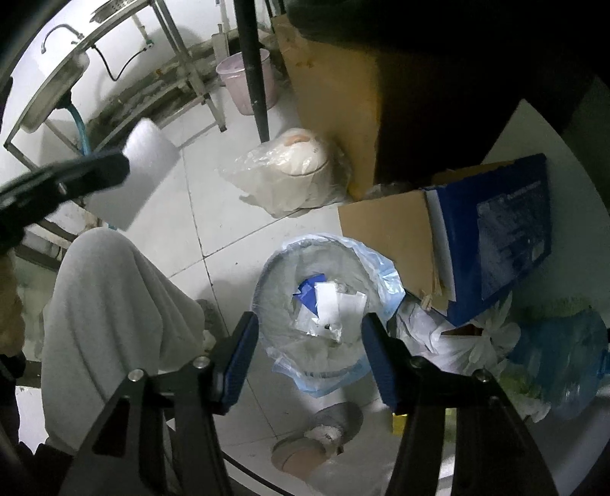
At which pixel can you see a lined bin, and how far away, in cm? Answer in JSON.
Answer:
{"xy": [267, 275], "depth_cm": 38.0}

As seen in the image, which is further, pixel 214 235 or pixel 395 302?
pixel 214 235

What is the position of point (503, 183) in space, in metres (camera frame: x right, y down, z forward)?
(0.236, -0.086, 0.200)

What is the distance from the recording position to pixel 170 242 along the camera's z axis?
2.430 ft

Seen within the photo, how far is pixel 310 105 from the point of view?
1.852 ft

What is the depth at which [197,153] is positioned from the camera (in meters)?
0.866

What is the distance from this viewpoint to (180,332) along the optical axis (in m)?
0.343

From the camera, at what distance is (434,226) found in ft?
0.738

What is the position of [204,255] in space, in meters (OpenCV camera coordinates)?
(-0.339, 0.001, 0.707)

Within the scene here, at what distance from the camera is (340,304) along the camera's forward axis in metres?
0.494

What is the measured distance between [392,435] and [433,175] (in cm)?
72.1

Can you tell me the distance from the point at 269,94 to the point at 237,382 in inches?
42.15

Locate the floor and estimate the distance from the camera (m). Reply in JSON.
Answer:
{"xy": [191, 214], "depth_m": 0.765}

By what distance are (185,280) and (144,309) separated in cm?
50.9

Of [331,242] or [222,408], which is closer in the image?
[222,408]

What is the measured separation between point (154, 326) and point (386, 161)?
0.518 m

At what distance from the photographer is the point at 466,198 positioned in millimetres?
205

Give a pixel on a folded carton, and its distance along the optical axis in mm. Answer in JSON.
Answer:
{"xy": [385, 229], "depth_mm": 343}

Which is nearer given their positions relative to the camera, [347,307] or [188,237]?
[347,307]

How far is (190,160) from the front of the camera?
857 millimetres
